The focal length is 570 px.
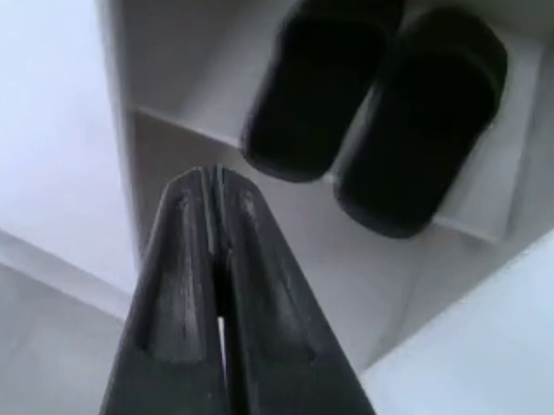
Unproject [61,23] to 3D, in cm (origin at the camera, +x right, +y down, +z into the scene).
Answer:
(-13.0, -11.2, 32.8)

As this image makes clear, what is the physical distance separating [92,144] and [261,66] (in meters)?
0.21

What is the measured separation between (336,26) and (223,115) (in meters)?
0.14

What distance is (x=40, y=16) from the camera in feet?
1.08

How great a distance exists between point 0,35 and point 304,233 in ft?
1.52

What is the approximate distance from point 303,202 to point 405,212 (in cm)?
27.5

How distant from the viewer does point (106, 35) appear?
324 mm

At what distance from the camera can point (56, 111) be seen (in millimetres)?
408

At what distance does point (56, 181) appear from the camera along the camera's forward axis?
49.8 centimetres

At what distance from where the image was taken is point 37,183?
51.8cm

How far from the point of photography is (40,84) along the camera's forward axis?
15.23 inches

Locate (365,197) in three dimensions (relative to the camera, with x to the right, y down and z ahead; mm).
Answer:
(72, -9, 502)

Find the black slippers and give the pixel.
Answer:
[417,111]

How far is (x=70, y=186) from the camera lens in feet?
1.63

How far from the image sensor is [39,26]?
1.107ft
